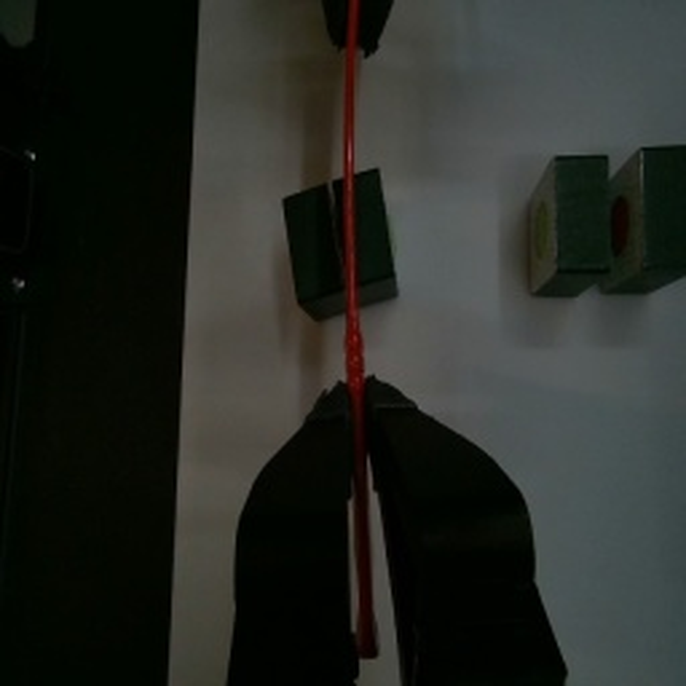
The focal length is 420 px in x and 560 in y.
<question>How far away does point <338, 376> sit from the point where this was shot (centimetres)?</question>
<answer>Estimated at 17.2 centimetres.</answer>
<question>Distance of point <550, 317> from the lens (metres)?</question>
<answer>It's about 0.163 metres away.</answer>
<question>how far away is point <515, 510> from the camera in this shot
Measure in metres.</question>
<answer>Roughly 0.073 metres from the viewpoint.</answer>
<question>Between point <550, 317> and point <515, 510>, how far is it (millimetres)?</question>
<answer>~108 millimetres</answer>
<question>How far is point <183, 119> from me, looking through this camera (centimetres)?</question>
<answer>Roughly 18.6 centimetres.</answer>
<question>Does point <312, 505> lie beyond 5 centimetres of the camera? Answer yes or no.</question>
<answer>yes</answer>
